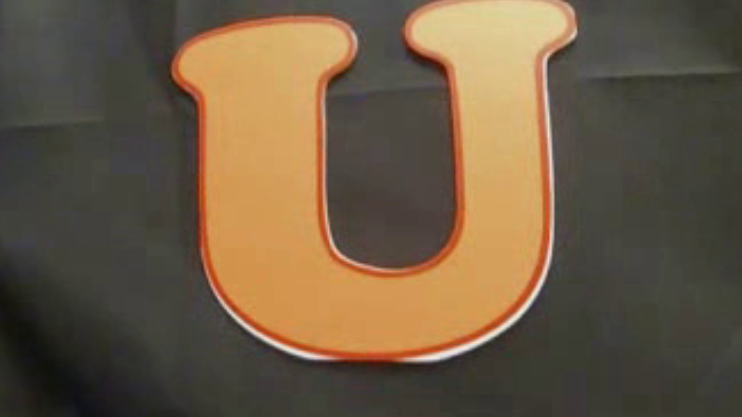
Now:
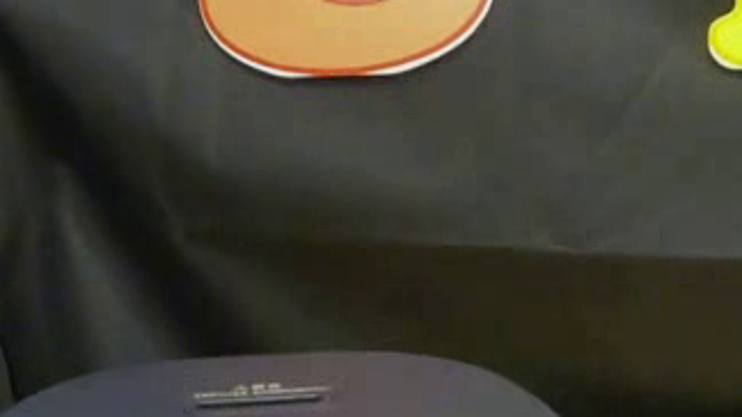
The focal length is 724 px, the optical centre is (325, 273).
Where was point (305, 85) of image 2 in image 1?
[332, 369]
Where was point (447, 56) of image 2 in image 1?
[494, 341]
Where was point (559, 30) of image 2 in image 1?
[622, 300]
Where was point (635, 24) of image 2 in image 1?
[708, 288]
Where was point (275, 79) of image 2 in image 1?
[297, 360]
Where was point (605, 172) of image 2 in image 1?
out of view
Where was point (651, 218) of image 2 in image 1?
out of view
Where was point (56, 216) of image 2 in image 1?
out of view
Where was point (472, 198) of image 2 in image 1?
out of view
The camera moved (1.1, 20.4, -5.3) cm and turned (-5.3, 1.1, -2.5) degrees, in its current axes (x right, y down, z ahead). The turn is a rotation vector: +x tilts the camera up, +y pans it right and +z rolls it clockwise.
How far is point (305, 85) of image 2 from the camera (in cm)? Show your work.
In image 1: (332, 369)
Lens distortion: too large to triangulate
Depth by eye ~ 58.2 cm
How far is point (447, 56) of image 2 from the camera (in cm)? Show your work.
In image 1: (494, 341)
Lens distortion: too large to triangulate
Depth by eye ~ 54.9 cm
